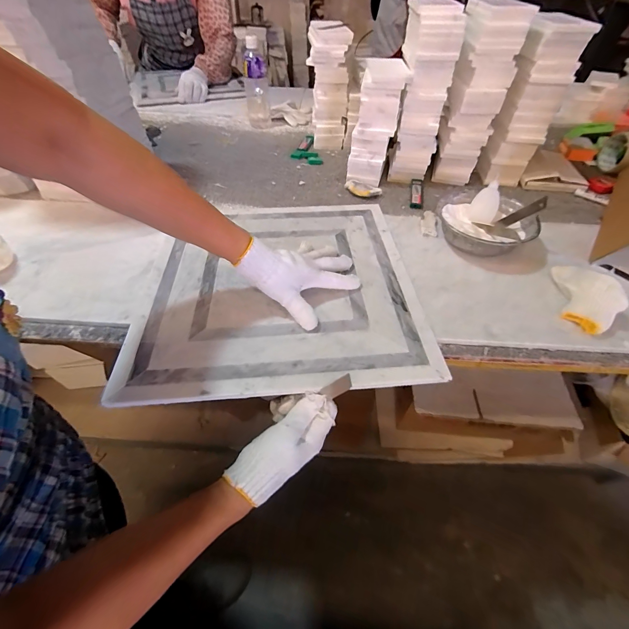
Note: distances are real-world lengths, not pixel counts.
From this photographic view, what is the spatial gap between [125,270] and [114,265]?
0.078 feet

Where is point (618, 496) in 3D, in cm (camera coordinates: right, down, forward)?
(105.7, 63.5, 110.0)

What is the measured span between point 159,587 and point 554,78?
3.039ft

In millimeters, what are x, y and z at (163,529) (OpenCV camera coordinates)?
(-138, 197, 289)

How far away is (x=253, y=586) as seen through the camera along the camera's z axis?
87.0cm

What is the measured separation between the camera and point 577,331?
43.8cm

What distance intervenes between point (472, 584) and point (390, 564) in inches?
8.76

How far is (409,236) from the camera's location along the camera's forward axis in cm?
58.7

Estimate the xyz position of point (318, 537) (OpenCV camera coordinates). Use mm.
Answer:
(11, 696, 987)

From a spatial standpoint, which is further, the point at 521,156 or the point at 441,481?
the point at 441,481

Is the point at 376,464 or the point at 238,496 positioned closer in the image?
the point at 238,496

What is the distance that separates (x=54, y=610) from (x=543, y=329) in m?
0.582

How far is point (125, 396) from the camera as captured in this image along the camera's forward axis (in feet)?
1.157

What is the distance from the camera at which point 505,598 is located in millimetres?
851

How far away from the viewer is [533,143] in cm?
67.0

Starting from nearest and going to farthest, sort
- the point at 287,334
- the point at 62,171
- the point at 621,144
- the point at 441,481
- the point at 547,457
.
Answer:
the point at 62,171 < the point at 287,334 < the point at 621,144 < the point at 547,457 < the point at 441,481

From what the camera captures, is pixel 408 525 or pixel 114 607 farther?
pixel 408 525

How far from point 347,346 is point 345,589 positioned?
0.866 meters

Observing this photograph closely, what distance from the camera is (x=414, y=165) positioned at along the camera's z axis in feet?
2.333

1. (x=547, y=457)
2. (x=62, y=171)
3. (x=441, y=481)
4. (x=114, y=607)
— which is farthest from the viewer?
(x=441, y=481)

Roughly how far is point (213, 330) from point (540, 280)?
20.12 inches

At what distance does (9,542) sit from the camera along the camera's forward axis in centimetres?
34.0

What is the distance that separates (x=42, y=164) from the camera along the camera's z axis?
0.273 m
